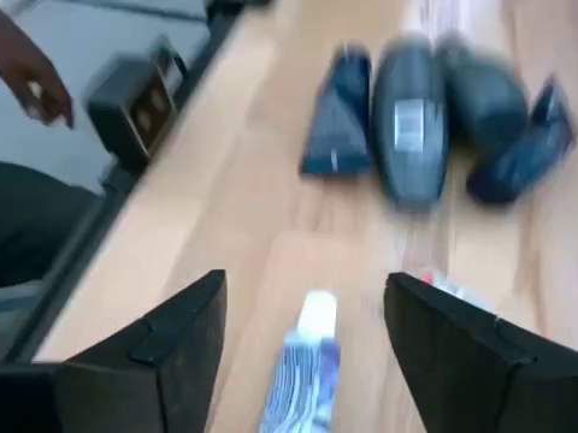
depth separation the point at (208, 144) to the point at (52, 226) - 288 mm
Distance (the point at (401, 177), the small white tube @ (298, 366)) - 119 mm
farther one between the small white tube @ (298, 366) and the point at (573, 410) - the small white tube @ (298, 366)
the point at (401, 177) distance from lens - 223 mm
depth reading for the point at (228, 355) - 184 mm
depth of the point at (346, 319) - 194 mm
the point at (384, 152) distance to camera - 231 mm
